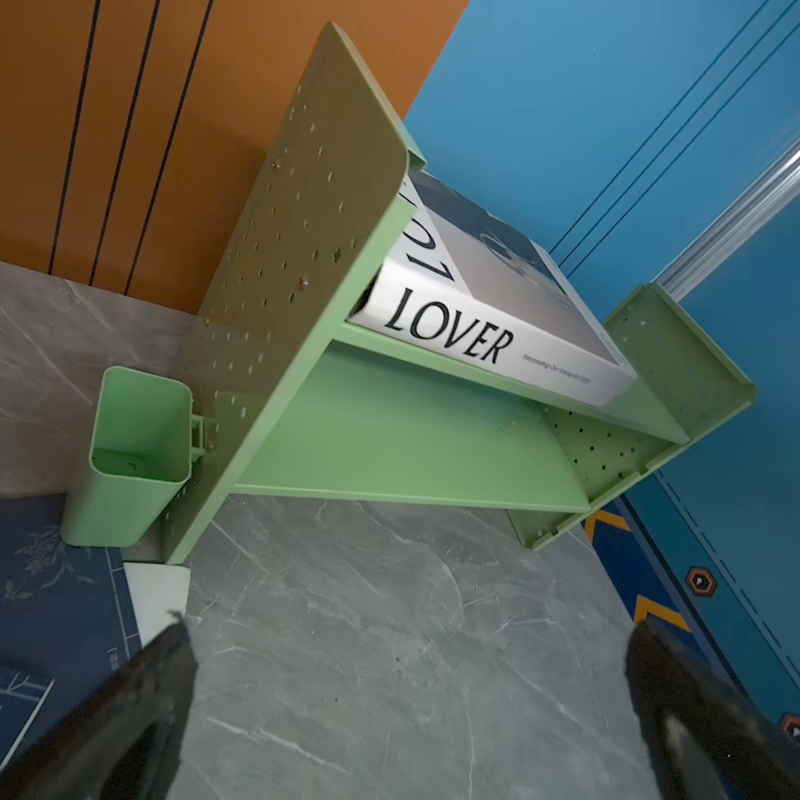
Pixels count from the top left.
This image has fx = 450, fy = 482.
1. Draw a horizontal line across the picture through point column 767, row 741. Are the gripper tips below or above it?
Above.
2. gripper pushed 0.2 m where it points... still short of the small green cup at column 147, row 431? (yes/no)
Yes.
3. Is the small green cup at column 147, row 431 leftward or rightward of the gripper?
Left.
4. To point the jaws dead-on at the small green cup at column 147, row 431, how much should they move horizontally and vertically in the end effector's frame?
Left 0.223 m; down 0.112 m.
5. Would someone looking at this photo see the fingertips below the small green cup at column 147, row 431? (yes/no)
Yes.
